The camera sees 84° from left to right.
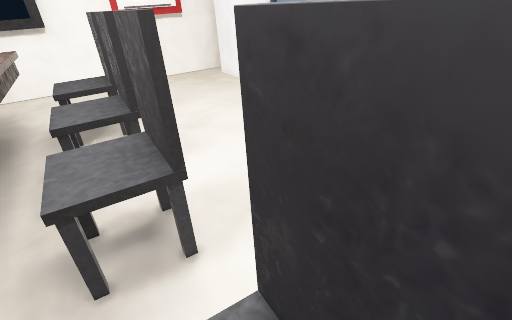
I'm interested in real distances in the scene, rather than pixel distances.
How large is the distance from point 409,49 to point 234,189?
1689mm

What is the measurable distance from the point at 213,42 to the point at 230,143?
3.419 metres

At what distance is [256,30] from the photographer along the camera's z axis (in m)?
0.345

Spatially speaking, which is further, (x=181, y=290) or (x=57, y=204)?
(x=181, y=290)

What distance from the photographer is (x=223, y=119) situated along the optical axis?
116.53 inches

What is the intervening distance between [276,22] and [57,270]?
5.126 ft

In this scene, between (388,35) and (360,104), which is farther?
(360,104)

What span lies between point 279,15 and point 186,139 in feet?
7.759

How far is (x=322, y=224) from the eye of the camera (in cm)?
34.8

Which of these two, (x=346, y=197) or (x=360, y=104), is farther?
(x=346, y=197)

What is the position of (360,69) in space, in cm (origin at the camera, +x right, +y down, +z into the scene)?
(8.5, -7.4, 23.4)

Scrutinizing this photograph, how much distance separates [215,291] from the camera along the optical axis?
120.1cm

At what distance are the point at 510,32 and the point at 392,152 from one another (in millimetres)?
105

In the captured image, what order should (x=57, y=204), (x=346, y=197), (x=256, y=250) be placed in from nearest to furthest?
(x=346, y=197)
(x=256, y=250)
(x=57, y=204)

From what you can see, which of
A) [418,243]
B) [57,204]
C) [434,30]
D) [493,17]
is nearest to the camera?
[493,17]

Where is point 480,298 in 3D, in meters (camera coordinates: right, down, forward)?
(0.160, 0.099, 0.204)

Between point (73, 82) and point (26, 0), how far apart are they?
6.566 feet

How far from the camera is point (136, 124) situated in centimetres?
188.1

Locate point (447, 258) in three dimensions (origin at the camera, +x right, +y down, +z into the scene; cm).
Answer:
(14.5, 7.5, 21.7)

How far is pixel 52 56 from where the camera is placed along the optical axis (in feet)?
13.358

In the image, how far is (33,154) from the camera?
2.488 metres

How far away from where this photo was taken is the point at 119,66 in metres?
1.682

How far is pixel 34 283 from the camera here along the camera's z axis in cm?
129.1
